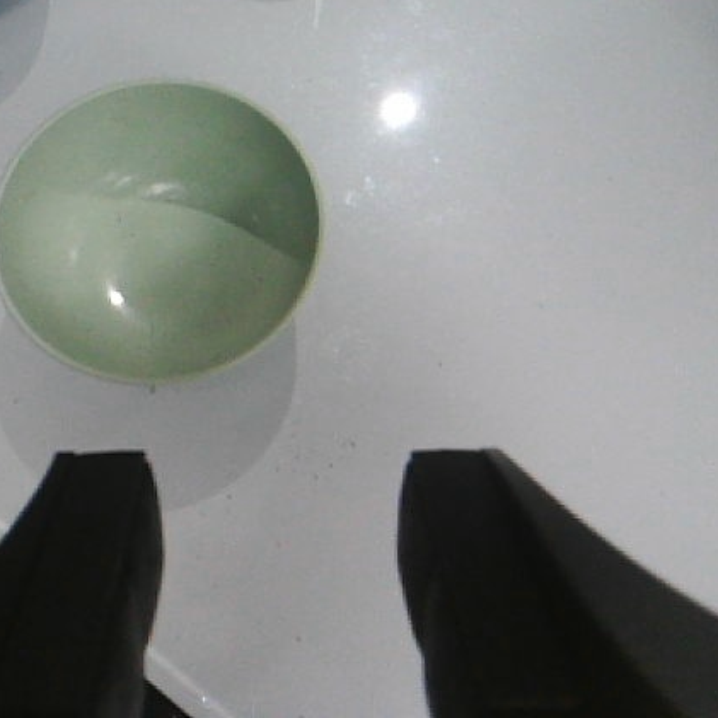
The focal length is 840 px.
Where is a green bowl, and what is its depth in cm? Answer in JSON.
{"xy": [156, 224], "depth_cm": 39.5}
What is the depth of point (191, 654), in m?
0.342
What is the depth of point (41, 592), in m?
0.086
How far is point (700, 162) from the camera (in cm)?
40.6
